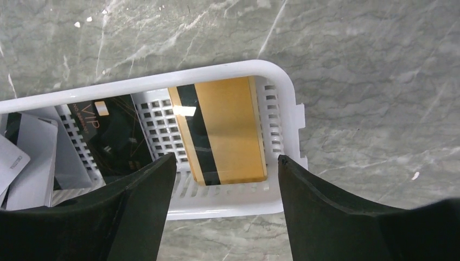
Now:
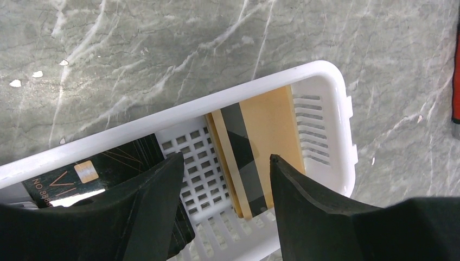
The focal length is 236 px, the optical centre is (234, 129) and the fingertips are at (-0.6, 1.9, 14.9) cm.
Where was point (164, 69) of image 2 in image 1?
[177, 25]
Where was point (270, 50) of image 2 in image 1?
[290, 17]
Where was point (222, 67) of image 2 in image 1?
[231, 30]
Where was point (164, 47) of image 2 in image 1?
[178, 5]
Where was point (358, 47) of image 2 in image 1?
[433, 24]
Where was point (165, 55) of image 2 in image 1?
[179, 12]
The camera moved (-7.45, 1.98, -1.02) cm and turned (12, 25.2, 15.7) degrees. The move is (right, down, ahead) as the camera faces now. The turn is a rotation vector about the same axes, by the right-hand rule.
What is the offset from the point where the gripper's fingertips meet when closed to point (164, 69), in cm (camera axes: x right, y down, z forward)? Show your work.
Match in image 1: (177, 25)
Lens distortion: small
With the camera's turn undone = (177, 25) rotated by (-12, -25.2, -15.7) degrees = (28, 99)
Parallax in x = 28 - 164 = -136 px
Pixels from centre = 28 - 234 = -206 px
Depth = (focal length * move right - pixels from centre * move ahead) / parallax = (236 * (-7.45) - (-206) * (-1.02)) / (-136) = (-1758.2 - 210.12) / (-136) = -1968.32 / (-136) = 14.5 cm
Right of the camera = (x - centre x) * depth / focal length = (164 - 234) * 14.5 / 236 = -4.3 cm
Down from the camera = (y - centre y) * depth / focal length = (69 - 129) * 14.5 / 236 = -3.7 cm
Offset = (right, down, depth) - fingertips = (-4.3, -3.7, 14.5) - (-0.6, 1.9, 14.9) = (-3.7, -5.6, -0.4) cm
If I closed now, would that point be between the fingertips? no
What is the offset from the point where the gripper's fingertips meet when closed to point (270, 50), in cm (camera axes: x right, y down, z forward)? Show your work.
Match in image 1: (290, 17)
Lens distortion: small
With the camera's turn undone = (290, 17) rotated by (-12, -25.2, -15.7) degrees = (161, 75)
Parallax in x = 161 - 270 = -109 px
Pixels from centre = 161 - 234 = -73 px
Depth = (focal length * move right - pixels from centre * move ahead) / parallax = (236 * (-7.45) - (-73) * (-1.02)) / (-109) = (-1758.2 - 74.46) / (-109) = -1832.66 / (-109) = 16.8 cm
Right of the camera = (x - centre x) * depth / focal length = (270 - 234) * 16.8 / 236 = 2.6 cm
Down from the camera = (y - centre y) * depth / focal length = (50 - 129) * 16.8 / 236 = -5.6 cm
Offset = (right, down, depth) - fingertips = (2.6, -5.6, 16.8) - (-0.6, 1.9, 14.9) = (3.2, -7.5, 1.9) cm
If I closed now, would that point be between the fingertips? no
